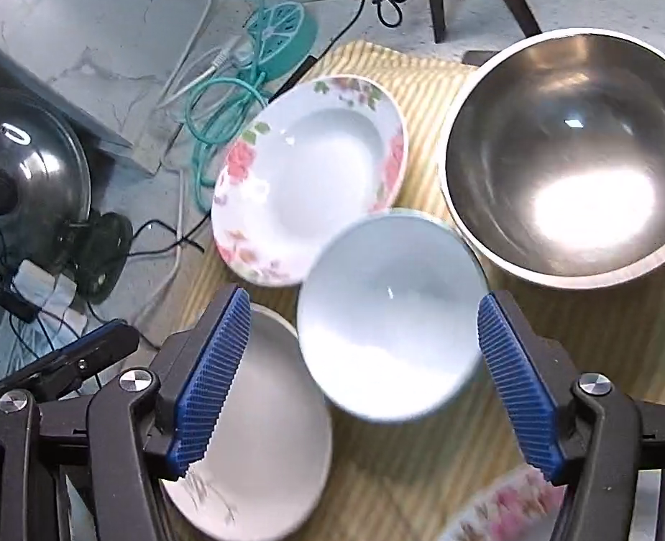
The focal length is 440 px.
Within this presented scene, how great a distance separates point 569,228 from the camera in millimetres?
214

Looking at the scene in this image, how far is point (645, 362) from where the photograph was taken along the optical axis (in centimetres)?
19.3

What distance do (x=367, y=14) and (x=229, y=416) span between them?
0.44 meters

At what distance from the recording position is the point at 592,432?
6.6 centimetres

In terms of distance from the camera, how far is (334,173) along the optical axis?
350mm

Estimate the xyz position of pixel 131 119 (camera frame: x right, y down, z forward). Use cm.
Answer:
(-27.3, -19.0, 52.7)

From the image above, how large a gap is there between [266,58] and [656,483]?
1.723 ft

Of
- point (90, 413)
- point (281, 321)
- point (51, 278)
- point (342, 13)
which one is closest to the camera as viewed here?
point (90, 413)

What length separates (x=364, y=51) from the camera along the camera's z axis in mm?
388

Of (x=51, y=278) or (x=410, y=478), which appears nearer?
(x=410, y=478)

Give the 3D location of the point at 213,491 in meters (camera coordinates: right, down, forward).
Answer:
(-0.095, 0.179, 0.315)

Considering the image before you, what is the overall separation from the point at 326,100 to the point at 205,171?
21.3 cm

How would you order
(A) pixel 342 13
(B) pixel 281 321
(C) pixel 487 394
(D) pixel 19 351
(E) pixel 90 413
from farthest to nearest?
(D) pixel 19 351
(A) pixel 342 13
(B) pixel 281 321
(C) pixel 487 394
(E) pixel 90 413

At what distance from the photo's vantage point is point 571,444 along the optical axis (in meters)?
0.07

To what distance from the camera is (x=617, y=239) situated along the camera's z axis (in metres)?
0.20

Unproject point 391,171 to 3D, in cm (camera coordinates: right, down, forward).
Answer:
(3.9, -6.6, 29.1)

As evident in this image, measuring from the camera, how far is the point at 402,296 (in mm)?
261

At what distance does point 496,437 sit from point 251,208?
25.9 cm

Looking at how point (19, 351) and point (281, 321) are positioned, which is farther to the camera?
point (19, 351)

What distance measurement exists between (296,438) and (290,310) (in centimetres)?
9.7

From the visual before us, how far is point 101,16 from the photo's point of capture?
44.0cm

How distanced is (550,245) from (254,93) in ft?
1.16

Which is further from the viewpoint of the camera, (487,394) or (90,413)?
(487,394)
